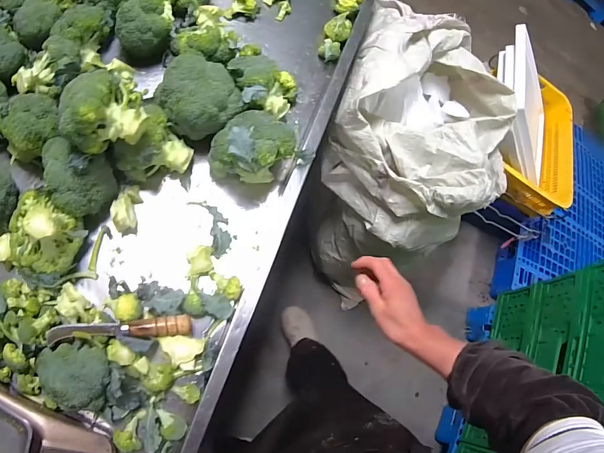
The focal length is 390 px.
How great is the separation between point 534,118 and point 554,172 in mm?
323

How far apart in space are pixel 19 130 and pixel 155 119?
0.678 ft

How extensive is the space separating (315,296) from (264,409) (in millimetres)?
457

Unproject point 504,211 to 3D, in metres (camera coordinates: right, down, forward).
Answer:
(0.771, -0.039, 1.339)

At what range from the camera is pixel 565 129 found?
1.361 m

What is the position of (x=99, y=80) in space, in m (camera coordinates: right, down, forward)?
(-0.248, -0.171, 0.400)

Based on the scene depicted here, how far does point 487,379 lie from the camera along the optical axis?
0.377 metres

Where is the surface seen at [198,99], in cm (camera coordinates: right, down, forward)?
(-14.4, -17.2, 50.0)

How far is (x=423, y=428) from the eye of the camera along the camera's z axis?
4.364ft

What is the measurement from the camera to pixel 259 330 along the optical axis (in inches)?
47.68

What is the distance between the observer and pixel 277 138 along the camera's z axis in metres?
0.535

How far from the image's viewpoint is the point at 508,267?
156.0cm

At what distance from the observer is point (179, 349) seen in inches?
19.07

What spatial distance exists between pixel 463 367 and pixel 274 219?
34.5cm

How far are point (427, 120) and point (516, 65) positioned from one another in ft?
1.490

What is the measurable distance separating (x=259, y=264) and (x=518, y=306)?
3.730 feet

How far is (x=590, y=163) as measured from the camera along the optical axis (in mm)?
1829

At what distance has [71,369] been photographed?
0.392m
